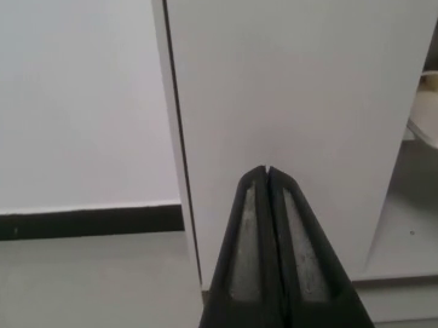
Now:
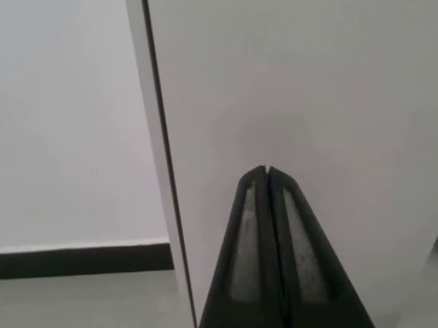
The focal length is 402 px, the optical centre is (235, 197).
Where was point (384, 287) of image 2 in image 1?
[354, 215]
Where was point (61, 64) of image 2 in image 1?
[83, 38]
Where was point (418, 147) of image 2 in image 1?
[371, 84]
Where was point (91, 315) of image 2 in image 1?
[104, 267]
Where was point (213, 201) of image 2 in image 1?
[213, 129]
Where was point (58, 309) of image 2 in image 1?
[75, 263]
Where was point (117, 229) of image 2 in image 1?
[128, 190]
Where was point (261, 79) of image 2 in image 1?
[249, 26]
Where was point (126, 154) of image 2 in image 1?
[137, 119]
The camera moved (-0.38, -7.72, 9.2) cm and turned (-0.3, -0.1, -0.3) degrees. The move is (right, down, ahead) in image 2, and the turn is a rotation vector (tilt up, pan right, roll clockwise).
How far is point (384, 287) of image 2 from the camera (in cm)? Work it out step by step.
Same point in image 1: (354, 215)
Lens distortion: small
Corrected for the turn = (354, 215) rotated by (0.3, 0.1, 0.3) degrees = (355, 214)
Shift in y = 214 - 287 = -73 px
Pixels from centre = 214 - 197 = 17 px
Depth = (focal length * move down - pixels from centre * move ahead) / shift = (402 * (-7.72) - 17 * 9.2) / (-73) = (-3103.44 - 156.4) / (-73) = -3259.84 / (-73) = 44.7 cm
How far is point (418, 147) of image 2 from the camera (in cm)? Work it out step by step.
Same point in image 1: (371, 84)
Lens distortion: small
Corrected for the turn = (371, 84) rotated by (0.3, 0.1, 0.3) degrees = (373, 82)
Shift in y = 82 - 147 = -65 px
Pixels from centre = 82 - 197 = -115 px
Depth = (focal length * move down - pixels from centre * move ahead) / shift = (402 * (-7.72) - (-115) * 9.2) / (-65) = (-3103.44 - (-1058)) / (-65) = -2045.44 / (-65) = 31.5 cm
